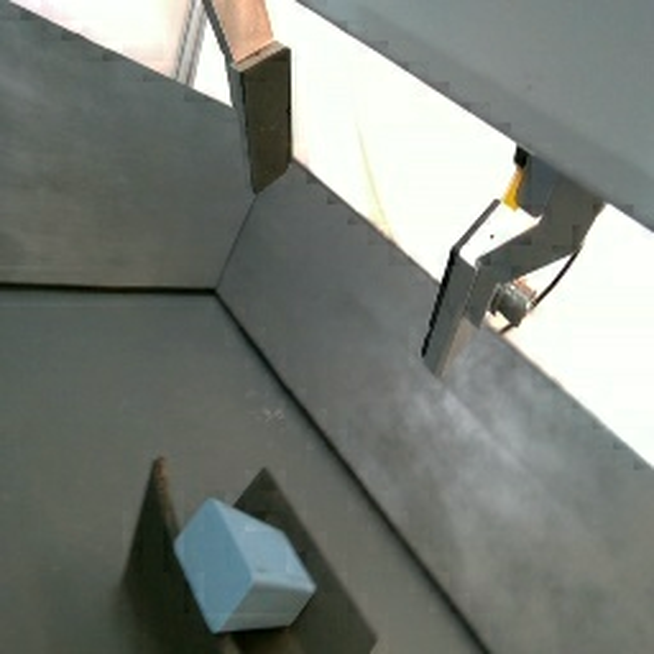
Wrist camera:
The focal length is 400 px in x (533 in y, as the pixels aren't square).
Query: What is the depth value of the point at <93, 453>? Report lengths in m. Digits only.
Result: 0.293
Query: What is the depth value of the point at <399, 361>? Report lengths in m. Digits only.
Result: 0.452
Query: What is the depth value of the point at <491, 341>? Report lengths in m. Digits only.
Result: 0.447
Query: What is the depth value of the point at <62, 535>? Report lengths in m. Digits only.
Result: 0.244
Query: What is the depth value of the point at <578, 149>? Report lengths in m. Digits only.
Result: 0.065
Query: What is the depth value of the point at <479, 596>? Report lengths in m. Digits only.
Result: 0.345
